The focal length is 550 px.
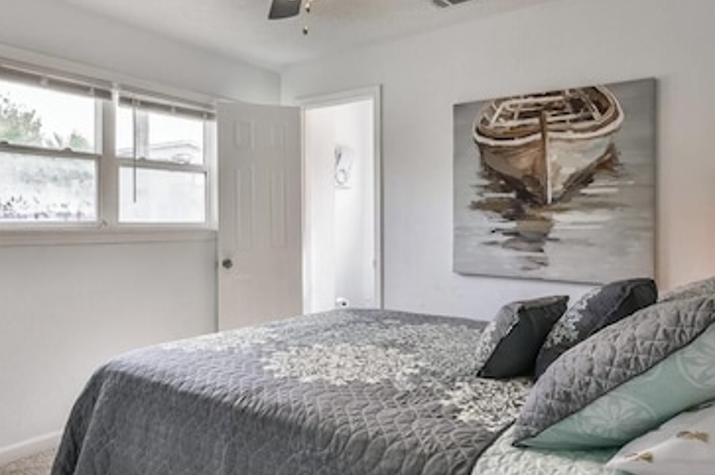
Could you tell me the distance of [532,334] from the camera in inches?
70.4

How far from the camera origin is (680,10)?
9.68 ft

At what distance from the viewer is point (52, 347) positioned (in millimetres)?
2987

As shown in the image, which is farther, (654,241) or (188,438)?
(654,241)

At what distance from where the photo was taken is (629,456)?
1.05 meters

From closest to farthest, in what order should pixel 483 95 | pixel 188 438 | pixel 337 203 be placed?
pixel 188 438
pixel 483 95
pixel 337 203

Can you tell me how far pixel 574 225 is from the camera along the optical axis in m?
3.22

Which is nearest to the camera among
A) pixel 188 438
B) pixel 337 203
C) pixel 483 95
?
pixel 188 438

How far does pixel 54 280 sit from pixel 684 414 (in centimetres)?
300

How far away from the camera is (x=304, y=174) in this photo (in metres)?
4.41

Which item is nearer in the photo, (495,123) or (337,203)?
(495,123)

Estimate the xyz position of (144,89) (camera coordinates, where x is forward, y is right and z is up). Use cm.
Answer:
(345, -139, 96)

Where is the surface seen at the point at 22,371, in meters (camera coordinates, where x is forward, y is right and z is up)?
(2.86, -1.82, -0.72)

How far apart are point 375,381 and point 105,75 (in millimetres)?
2610

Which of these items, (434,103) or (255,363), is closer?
(255,363)

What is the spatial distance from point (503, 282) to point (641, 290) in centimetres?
184

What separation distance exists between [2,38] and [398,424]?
2.84 meters

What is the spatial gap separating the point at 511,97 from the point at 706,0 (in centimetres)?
102

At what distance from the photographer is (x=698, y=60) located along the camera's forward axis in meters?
2.93

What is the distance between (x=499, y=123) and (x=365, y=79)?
1.09m

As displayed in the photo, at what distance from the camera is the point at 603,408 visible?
114 centimetres

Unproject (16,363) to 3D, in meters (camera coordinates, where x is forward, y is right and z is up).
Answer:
(2.83, -1.83, -0.68)

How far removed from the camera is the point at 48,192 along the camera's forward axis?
300cm
